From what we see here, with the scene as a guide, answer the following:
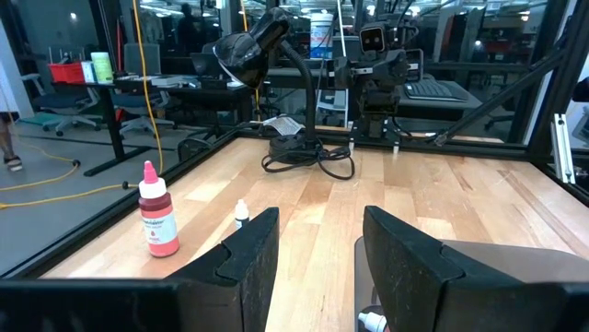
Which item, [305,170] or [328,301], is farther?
[305,170]

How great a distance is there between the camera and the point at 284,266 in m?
0.356

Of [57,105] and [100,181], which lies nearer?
[100,181]

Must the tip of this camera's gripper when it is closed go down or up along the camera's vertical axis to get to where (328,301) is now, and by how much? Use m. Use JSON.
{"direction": "down", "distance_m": 0.118}

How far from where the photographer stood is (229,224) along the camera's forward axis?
0.435 meters

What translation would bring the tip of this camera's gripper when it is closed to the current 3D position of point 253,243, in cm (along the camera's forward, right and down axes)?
(-3.5, -2.1, -0.1)

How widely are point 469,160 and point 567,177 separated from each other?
6.83 inches

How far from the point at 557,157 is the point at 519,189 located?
16.5cm

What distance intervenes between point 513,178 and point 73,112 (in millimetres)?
4648

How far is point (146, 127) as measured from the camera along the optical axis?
11.910 ft

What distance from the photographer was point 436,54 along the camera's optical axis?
349.1 cm

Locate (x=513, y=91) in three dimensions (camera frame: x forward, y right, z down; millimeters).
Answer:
(639, 470, -167)

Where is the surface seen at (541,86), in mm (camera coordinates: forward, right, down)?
(695, 576, -195)

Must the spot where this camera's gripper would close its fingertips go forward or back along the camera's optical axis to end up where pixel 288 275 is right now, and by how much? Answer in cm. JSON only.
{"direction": "forward", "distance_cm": 23.2}

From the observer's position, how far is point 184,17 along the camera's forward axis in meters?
3.333

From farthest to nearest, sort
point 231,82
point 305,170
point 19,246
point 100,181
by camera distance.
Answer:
point 100,181 → point 231,82 → point 19,246 → point 305,170

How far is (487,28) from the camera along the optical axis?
327.3 cm

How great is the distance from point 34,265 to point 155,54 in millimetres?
3221

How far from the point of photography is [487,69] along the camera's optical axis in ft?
11.135

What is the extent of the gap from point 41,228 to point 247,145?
185.0 cm

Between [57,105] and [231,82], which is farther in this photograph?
[57,105]

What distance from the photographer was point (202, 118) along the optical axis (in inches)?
135.06

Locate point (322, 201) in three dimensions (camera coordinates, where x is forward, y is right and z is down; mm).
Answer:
(501, 42, 54)

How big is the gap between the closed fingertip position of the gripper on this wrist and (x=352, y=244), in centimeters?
30.4

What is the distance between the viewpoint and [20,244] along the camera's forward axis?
1.675 m

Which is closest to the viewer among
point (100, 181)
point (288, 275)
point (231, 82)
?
point (288, 275)

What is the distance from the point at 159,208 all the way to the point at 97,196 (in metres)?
2.279
